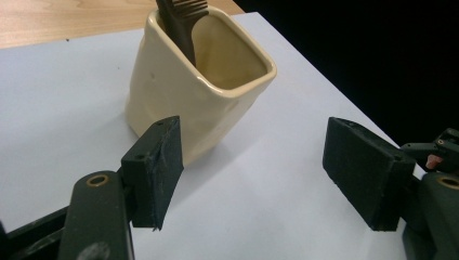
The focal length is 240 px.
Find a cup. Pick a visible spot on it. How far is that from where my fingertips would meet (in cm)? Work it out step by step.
Where the fingertips would meet: pixel (250, 143), depth ≈ 11.2 cm
Cup: pixel (208, 93), depth ≈ 13.8 cm
Ahead = object depth - fingertip depth = 13.8 - 11.2 = 2.6 cm
Right of the fingertips ≈ -2.2 cm
Down from the fingertips ≈ -2.8 cm
Distance = √(ahead² + right² + down²) = √(2.6² + (-2.2)² + (-2.8)²) = 4.4 cm
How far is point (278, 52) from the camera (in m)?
0.456
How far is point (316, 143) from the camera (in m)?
0.343
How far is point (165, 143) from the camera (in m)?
0.082
